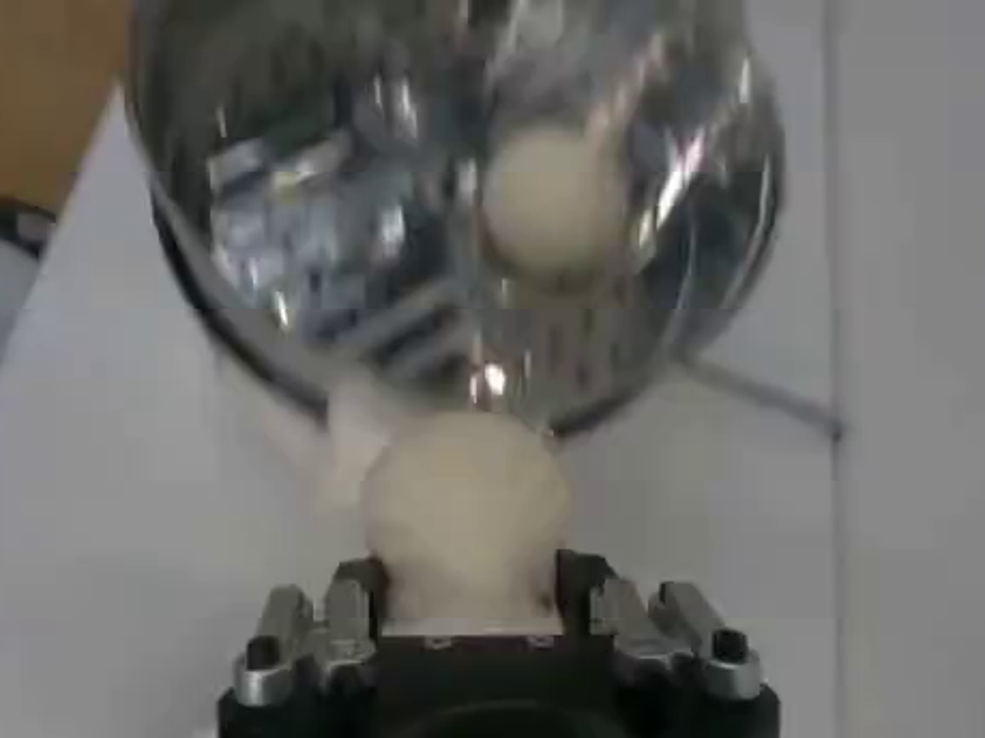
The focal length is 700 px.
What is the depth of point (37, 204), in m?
1.208
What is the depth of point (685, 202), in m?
0.324
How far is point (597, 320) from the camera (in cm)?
35.7
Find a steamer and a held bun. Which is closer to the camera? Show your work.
Steamer: pixel (284, 258), depth ≈ 33.5 cm
Held bun: pixel (462, 505), depth ≈ 18.4 cm
Comparison: 18.4 < 33.5
Closer: held bun
